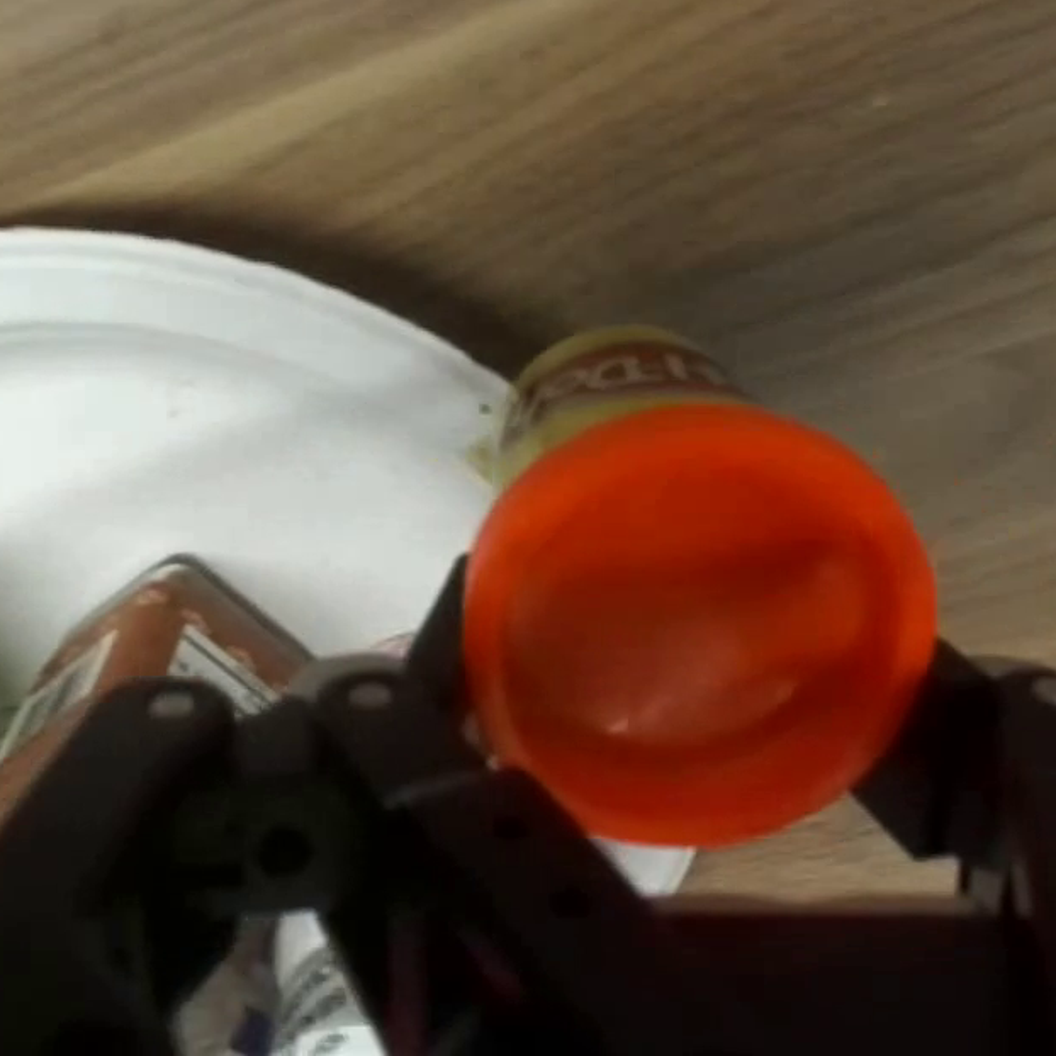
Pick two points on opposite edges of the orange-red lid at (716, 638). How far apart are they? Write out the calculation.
Actual span ≈ 5.3 cm
Edges: (496, 494), (884, 749)
Span in the image = √((884 - 496)² + (749 - 494)²) = 464 px
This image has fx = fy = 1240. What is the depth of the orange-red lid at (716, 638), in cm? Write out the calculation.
Depth = focal length × actual span / span in the image = 1240 × 5.3 / 464 = 14.2 cm
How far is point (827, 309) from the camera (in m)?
0.203
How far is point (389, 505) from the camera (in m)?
0.230
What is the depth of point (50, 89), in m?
0.197
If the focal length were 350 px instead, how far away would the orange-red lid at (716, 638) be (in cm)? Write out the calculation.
Depth = focal length × actual span / span in the image = 350 × 5.3 / 464 = 4.0 cm
